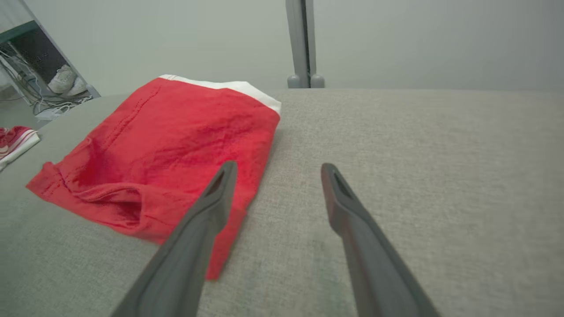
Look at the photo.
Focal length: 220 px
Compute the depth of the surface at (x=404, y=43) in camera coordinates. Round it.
19 inches.
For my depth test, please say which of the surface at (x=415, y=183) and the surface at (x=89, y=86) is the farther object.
The surface at (x=89, y=86).
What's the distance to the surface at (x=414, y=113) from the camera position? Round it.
10 inches.
